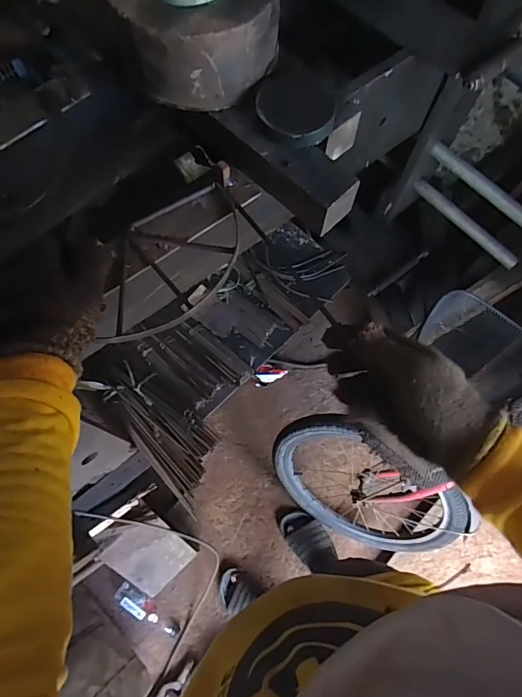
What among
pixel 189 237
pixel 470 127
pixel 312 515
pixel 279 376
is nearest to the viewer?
pixel 189 237

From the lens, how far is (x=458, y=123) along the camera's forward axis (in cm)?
75.0

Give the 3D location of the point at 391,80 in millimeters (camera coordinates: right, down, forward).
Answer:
(167, -344, 559)

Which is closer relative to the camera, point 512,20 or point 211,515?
point 512,20

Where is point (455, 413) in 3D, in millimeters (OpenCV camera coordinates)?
(144, 48, 322)

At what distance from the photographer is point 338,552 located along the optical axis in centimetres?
122.5

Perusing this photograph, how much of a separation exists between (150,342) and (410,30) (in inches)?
28.78

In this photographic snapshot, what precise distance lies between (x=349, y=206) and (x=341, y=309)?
0.953 metres

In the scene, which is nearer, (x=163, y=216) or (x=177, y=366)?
(x=163, y=216)

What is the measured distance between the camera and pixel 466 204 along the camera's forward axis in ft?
3.773

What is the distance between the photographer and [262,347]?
0.999 meters

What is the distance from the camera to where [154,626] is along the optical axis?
117.6 centimetres

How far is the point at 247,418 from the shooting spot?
1.378 m

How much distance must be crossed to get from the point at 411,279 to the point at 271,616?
3.530 ft

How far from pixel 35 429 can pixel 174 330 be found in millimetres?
704

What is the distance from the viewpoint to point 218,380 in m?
0.955

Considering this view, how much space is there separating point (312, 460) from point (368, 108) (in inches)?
38.52

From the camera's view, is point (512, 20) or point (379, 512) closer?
point (512, 20)

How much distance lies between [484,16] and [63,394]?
65.6 cm

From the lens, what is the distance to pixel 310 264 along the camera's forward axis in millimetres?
1074

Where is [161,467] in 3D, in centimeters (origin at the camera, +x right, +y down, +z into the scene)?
(-21.1, 25.1, 91.8)

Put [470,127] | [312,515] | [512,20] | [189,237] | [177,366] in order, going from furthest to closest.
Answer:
[312,515]
[470,127]
[177,366]
[512,20]
[189,237]

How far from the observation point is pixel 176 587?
1.194m
